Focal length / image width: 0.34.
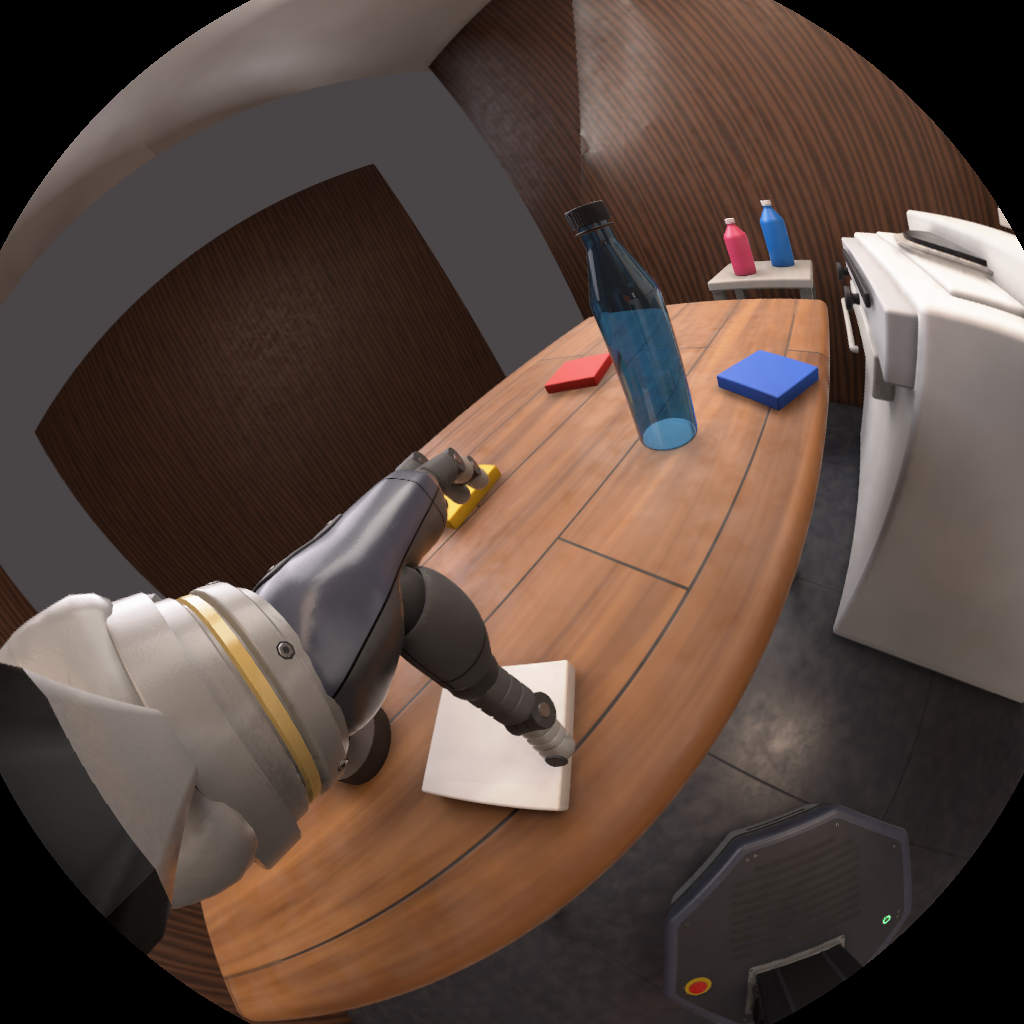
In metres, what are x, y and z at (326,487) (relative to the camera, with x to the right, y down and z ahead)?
(-1.469, -0.194, 2.473)

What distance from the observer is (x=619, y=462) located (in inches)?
12.48

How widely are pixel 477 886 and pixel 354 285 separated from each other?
10.278 ft

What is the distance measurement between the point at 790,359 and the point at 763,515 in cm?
22.9

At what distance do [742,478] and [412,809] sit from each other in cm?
33.6

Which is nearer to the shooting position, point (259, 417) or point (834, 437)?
point (834, 437)

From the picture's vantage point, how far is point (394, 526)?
0.101 meters

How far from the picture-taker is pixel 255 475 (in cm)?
209.0

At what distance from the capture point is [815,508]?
0.919 m

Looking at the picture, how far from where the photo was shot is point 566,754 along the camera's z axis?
12.1cm

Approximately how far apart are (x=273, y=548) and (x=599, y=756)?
2.884 metres

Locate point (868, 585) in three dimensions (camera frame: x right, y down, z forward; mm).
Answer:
(795, 164, 465)

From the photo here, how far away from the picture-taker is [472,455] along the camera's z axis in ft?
1.582

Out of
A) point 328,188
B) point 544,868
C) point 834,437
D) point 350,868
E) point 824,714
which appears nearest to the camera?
point 544,868

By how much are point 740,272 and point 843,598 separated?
1.116 metres

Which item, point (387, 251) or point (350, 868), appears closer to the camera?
point (350, 868)

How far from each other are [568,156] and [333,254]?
1.931 metres

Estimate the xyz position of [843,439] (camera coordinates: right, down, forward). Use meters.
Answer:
(1.458, -0.319, 1.003)

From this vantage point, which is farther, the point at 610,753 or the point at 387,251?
the point at 387,251

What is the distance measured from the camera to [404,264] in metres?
2.341

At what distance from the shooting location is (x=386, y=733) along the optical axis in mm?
209

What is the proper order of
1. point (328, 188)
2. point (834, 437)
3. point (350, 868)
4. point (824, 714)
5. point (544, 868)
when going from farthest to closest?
point (328, 188)
point (834, 437)
point (824, 714)
point (350, 868)
point (544, 868)

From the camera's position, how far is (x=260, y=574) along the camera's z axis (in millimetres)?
2241
